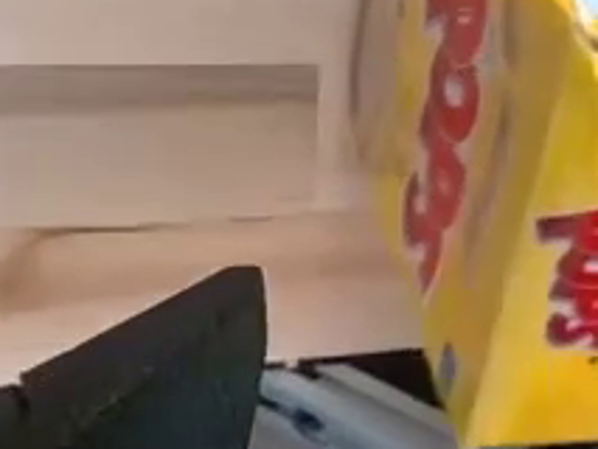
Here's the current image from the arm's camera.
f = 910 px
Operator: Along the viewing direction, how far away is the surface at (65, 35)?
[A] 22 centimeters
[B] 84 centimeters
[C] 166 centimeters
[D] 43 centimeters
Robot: [A] 22 centimeters
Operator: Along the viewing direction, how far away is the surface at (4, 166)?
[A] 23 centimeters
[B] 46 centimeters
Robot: [A] 23 centimeters
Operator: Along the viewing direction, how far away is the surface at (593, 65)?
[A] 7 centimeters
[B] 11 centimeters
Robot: [B] 11 centimeters
